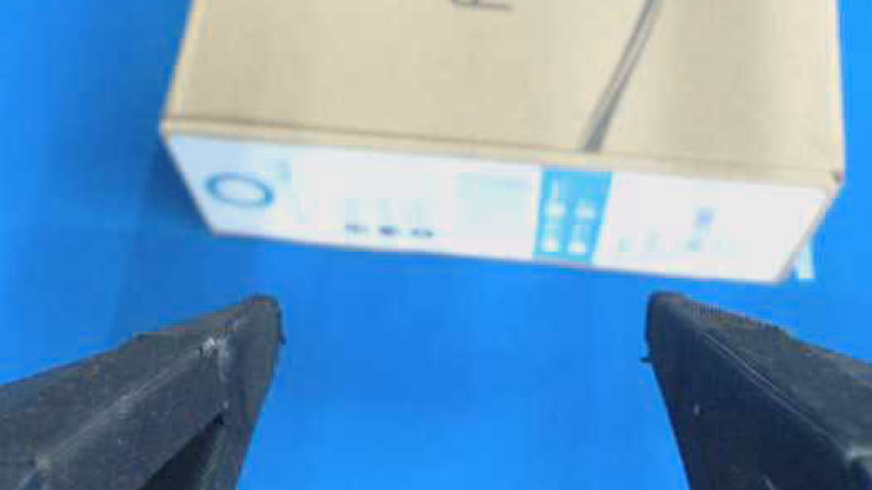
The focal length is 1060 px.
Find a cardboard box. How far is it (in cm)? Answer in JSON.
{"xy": [522, 45], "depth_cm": 32.4}
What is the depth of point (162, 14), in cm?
41.3
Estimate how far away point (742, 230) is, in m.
0.339
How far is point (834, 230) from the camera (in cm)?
38.1
